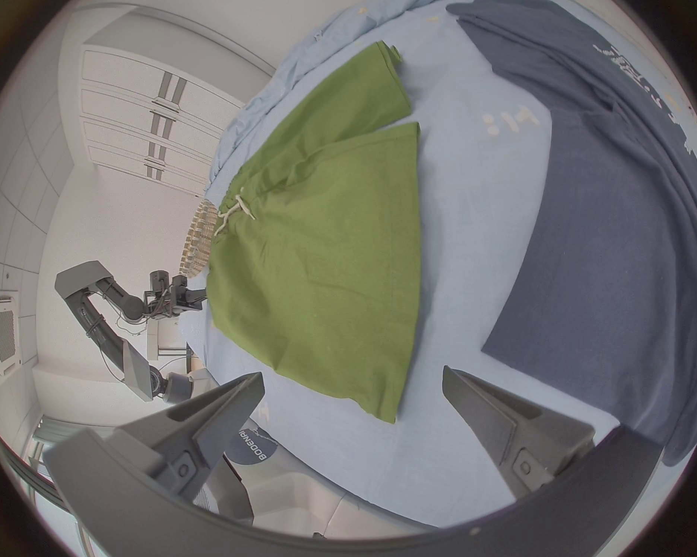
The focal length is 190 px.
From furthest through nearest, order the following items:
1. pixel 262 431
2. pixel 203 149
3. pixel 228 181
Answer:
pixel 203 149 → pixel 228 181 → pixel 262 431

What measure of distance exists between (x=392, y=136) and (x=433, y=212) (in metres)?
0.088

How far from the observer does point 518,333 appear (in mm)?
87

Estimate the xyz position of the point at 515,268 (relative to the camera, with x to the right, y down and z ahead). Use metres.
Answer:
(0.103, -0.007, 0.096)

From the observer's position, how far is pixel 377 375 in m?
0.127

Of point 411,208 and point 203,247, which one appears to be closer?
point 411,208

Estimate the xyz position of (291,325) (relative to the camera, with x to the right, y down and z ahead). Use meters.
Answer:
(-0.062, 0.051, 0.203)

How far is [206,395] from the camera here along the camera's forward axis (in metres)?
0.055

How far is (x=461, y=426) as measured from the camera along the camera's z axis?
9.7cm

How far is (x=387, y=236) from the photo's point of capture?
14.4 centimetres

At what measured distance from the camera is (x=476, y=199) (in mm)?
117

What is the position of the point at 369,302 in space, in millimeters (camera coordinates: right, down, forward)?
(16, 18, 147)

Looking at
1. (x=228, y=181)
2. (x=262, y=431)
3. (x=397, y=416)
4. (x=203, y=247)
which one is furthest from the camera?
(x=228, y=181)

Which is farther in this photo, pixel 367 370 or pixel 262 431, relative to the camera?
pixel 262 431

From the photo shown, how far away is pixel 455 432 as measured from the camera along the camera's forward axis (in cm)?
9.9

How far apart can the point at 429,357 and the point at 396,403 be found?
0.128ft

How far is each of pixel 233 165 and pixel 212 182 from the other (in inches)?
21.38

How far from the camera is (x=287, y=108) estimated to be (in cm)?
41.6

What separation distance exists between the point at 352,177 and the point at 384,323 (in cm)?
13.4

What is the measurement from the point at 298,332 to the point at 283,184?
0.215 meters

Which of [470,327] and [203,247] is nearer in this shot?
[470,327]

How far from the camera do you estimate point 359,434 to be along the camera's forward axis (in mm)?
140

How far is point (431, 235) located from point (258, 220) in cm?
27.2
